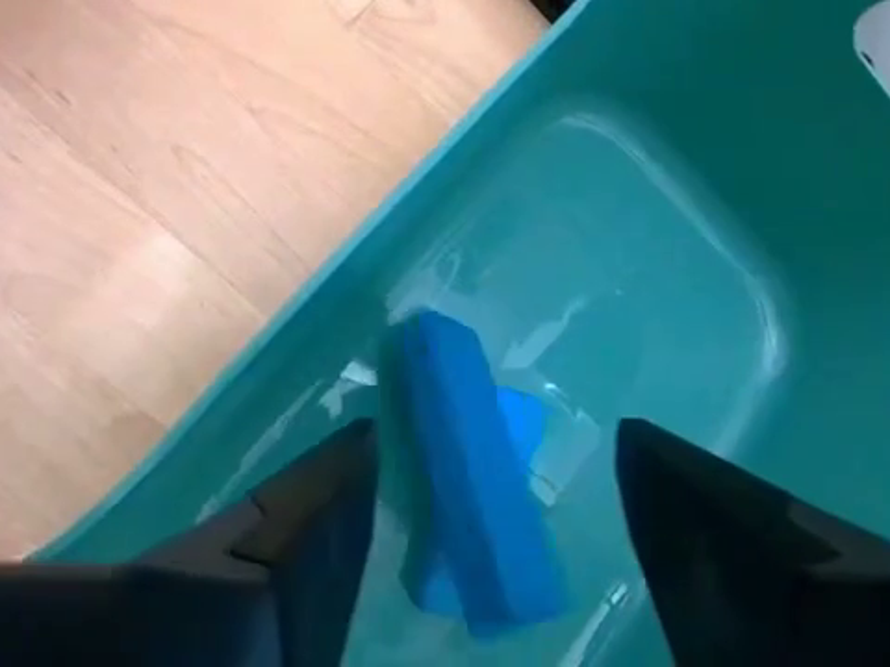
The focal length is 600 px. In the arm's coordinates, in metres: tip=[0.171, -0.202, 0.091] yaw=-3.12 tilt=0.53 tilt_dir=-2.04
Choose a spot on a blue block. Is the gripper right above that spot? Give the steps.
Blue block: at (471, 434)
Going straight down, the gripper lands at: (405, 420)
Gap right in the image ≈ 0.015 m
Gap up in the image ≈ -0.003 m
Image right, in the arm's axes = (cos(yaw), sin(yaw)) = (cos(-3.12), sin(-3.12)) = (-1.000, -0.022)
Image up, in the arm's axes = (-sin(yaw), cos(yaw)) = (0.022, -1.000)
Move = gap right * image right + gap up * image up = 0.015 * (-1.000, -0.022) + (-0.003) * (0.022, -1.000) = (-0.015, 0.003) m
New position = tip + move = (0.171, -0.202) + (-0.015, 0.003) = (0.156, -0.199) m
Distance to move = sqrt((-0.015)^2 + 0.003^2) = 0.015 m
Lined up (within 0.02 m)? 0.015 < 0.02, so yes
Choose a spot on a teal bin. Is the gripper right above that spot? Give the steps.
Teal bin: at (707, 232)
Going straight down, the gripper lands at: (405, 420)
Gap right in the image ≈ 0.130 m
Gap up in the image ≈ 0.075 m
Image right, in the arm's axes = (cos(yaw), sin(yaw)) = (cos(-3.12), sin(-3.12)) = (-1.000, -0.022)
Image up, in the arm's axes = (-sin(yaw), cos(yaw)) = (0.022, -1.000)
Move = gap right * image right + gap up * image up = 0.130 * (-1.000, -0.022) + 0.075 * (0.022, -1.000) = (-0.128, -0.078) m
New position = tip + move = (0.171, -0.202) + (-0.128, -0.078) = (0.043, -0.280) m
Distance to move = sqrt((-0.128)^2 + (-0.078)^2) = 0.150 m
Lined up (within 0.02 m)? 0.150 >= 0.02, so no
